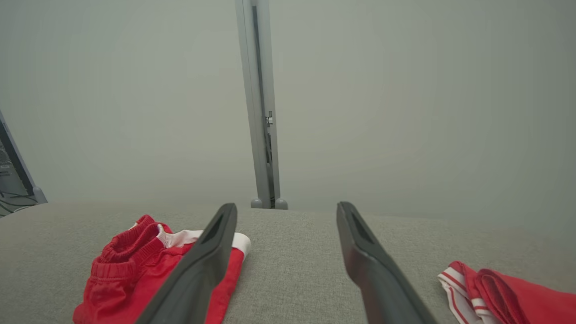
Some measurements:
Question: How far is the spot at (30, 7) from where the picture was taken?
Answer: 0.687 m

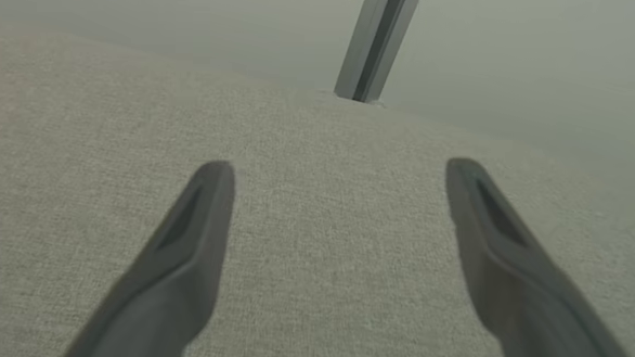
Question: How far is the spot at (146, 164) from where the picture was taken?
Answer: 0.295 m

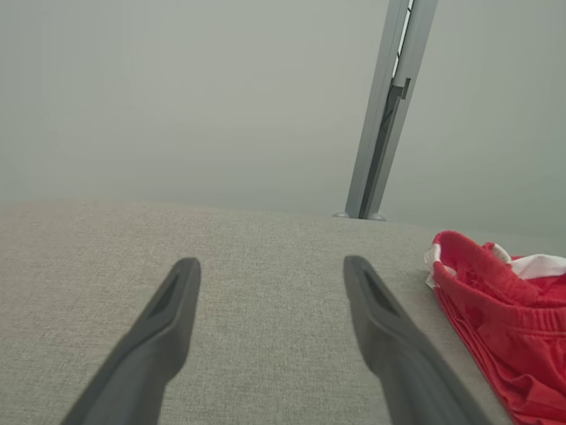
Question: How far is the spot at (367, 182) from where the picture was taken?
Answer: 0.727 m

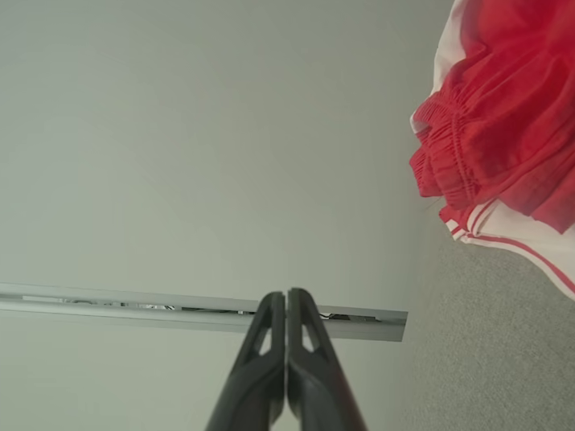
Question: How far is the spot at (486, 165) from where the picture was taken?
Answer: 0.230 m

